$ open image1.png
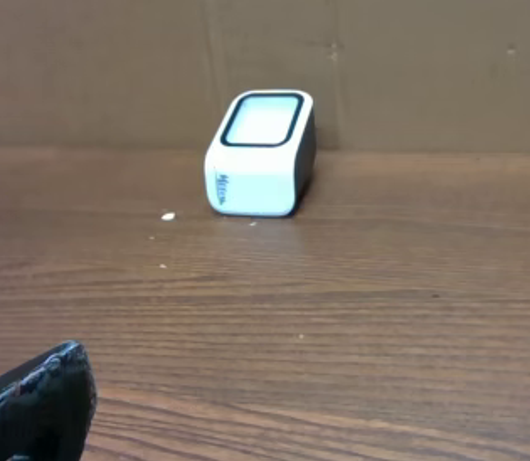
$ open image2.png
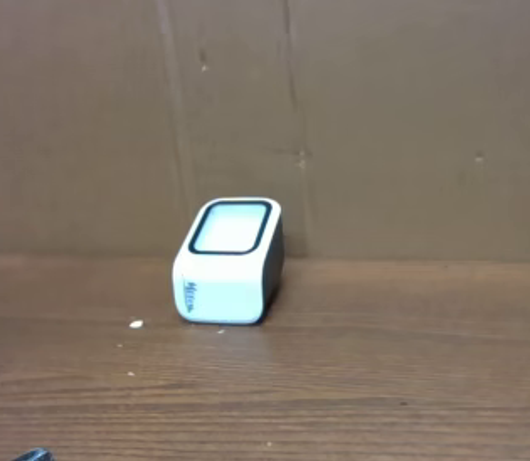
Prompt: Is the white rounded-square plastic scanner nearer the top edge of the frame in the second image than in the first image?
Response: no

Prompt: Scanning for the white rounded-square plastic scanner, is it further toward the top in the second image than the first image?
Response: no

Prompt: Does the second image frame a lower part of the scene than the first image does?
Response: no

